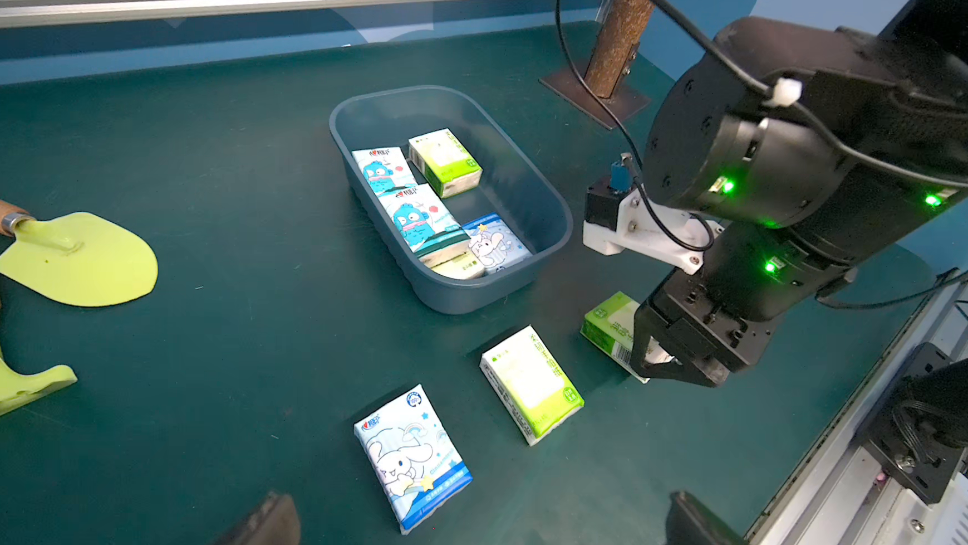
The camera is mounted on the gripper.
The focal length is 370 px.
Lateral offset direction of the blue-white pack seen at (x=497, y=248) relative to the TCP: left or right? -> Right
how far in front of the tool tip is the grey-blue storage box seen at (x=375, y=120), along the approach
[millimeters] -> Roughly 366 millimeters
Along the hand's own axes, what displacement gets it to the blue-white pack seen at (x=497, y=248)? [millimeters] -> 15 millimeters right, 42 millimeters down, 262 millimeters forward
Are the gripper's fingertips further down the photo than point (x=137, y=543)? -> No
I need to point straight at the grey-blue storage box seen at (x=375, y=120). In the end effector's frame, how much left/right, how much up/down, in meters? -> 0.113 meters left, 0.053 meters up
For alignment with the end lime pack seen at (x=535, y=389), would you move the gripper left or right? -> Right
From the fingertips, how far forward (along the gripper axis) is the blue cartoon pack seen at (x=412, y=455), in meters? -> Roughly 0.108 meters
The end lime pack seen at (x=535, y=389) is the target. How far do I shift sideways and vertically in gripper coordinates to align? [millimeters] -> 40 millimeters right, 106 millimeters down
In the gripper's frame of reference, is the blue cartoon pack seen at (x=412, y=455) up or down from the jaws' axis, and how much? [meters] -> 0.114 meters down
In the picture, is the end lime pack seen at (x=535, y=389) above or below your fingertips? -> Above
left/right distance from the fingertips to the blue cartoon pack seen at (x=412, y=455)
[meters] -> 0.045 meters left
